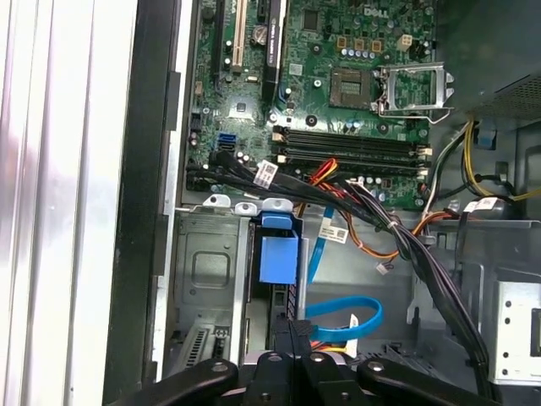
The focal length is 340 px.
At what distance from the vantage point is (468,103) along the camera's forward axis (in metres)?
0.301

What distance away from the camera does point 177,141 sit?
17.8cm

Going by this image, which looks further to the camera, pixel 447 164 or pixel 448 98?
pixel 447 164

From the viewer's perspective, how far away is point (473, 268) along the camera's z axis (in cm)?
27.2

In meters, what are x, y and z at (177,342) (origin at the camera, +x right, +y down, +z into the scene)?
(-0.081, 0.122, 0.298)

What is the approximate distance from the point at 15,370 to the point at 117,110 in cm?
27.6

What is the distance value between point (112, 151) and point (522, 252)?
0.361 metres

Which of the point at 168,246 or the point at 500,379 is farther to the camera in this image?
the point at 500,379

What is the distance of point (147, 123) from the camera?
6.71 inches

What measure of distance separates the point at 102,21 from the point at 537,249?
426 mm

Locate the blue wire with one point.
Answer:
(374, 315)

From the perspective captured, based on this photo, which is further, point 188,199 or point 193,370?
point 188,199

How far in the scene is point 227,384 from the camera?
10.2 cm

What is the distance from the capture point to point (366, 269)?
0.354 meters

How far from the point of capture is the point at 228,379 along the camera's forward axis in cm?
10.3

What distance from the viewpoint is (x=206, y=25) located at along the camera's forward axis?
1.089 feet

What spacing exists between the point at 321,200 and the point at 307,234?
8.0cm

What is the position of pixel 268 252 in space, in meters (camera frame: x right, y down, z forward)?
(0.000, 0.026, 0.190)
